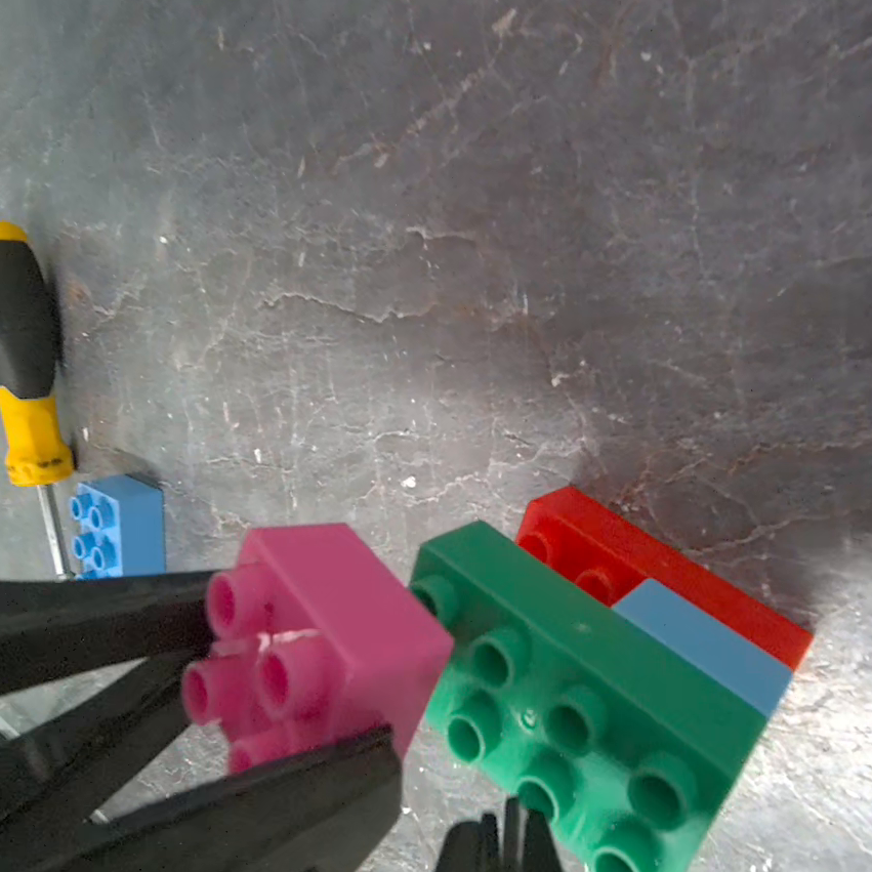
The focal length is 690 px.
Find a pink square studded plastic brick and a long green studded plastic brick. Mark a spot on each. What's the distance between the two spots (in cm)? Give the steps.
Pink square studded plastic brick: at (340, 615), depth ≈ 10.2 cm
Long green studded plastic brick: at (581, 733), depth ≈ 11.3 cm
Offset across the image ≈ 4.2 cm
Depth offset = 11.3 − 10.2 = 1.1 cm
Distance = √(offset across the image² + depth offset²) = √(4.2² + 1.1²) = 4.3 cm
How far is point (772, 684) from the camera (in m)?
0.122
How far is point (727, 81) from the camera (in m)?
0.140
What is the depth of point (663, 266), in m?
0.153
